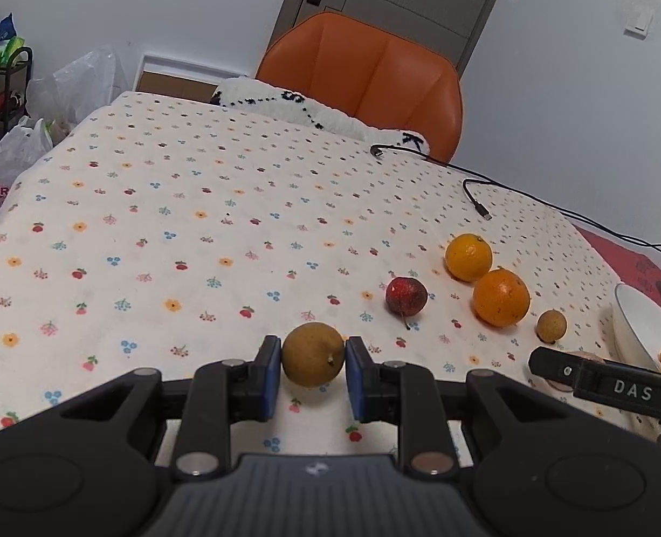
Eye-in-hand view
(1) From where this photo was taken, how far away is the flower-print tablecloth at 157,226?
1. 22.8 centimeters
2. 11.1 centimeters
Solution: 1
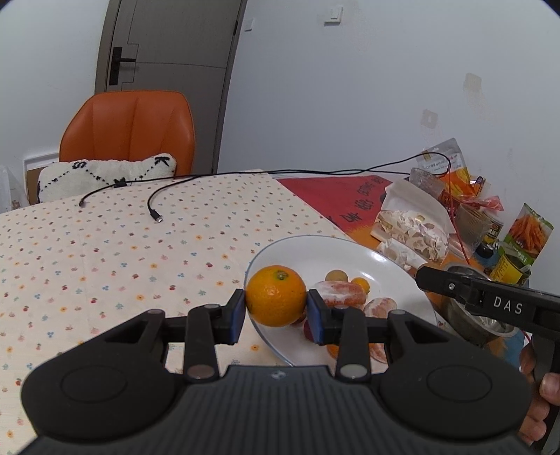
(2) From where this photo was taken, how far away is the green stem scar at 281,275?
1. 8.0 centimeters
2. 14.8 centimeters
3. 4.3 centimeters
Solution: 2
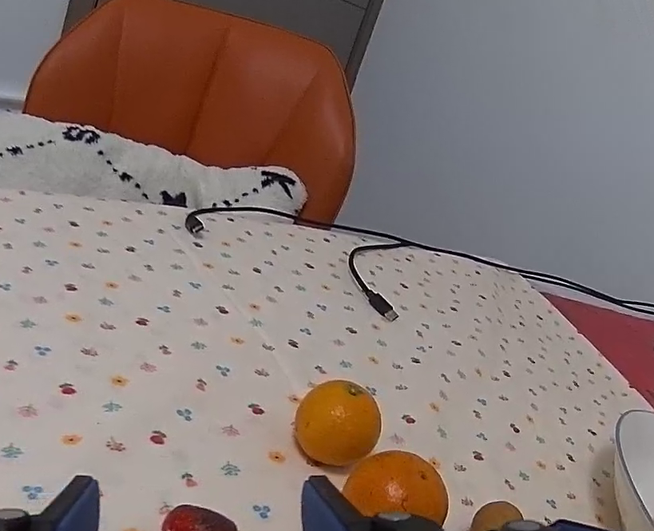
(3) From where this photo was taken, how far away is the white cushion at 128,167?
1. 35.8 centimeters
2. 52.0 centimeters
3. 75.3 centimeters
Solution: 3
